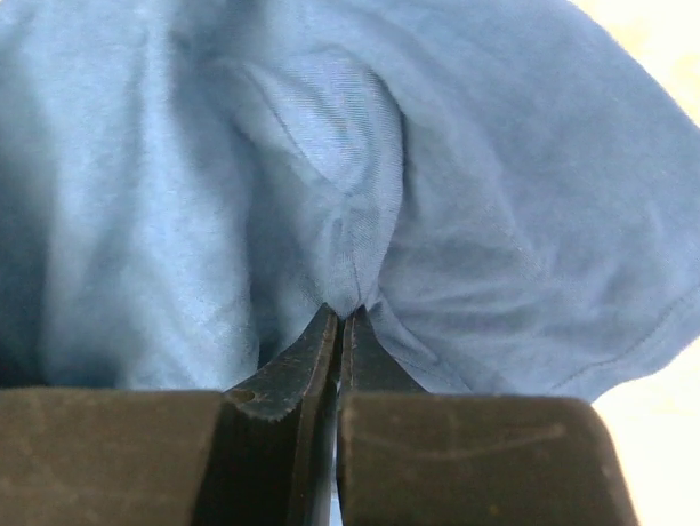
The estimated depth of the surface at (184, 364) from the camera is 14 centimeters.
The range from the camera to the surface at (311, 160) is 12 centimeters.
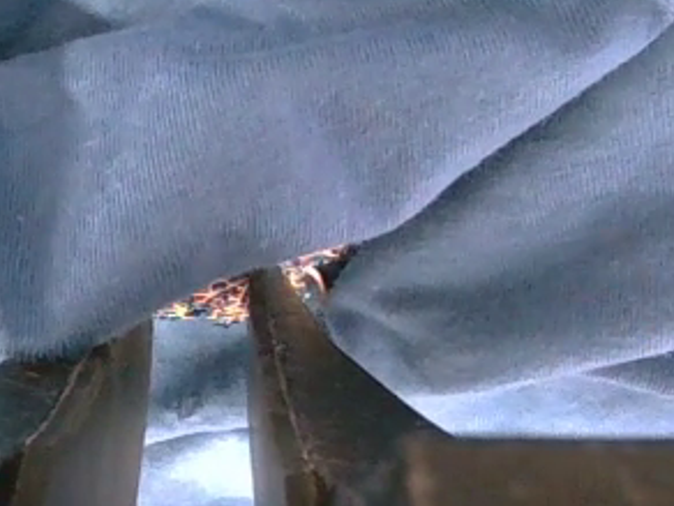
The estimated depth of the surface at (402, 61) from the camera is 10 centimeters.
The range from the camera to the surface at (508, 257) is 13 centimeters.
